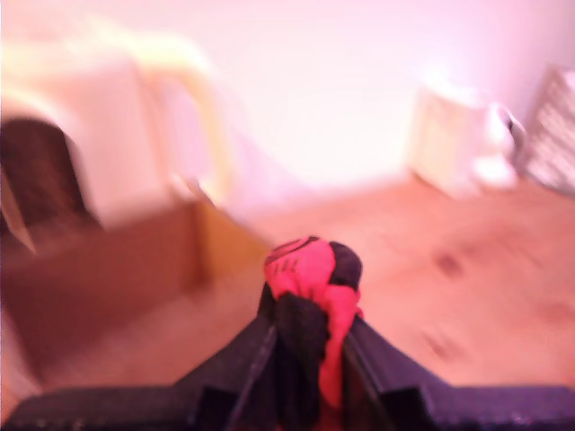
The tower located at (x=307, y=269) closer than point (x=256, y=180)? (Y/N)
Y

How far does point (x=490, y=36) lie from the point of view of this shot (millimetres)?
655 millimetres

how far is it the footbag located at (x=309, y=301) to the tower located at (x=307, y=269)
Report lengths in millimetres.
9 millimetres

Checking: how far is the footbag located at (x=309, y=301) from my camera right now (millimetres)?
101 millimetres

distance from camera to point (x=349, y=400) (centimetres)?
9.4 centimetres

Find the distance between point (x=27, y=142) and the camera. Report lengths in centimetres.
30.7 centimetres

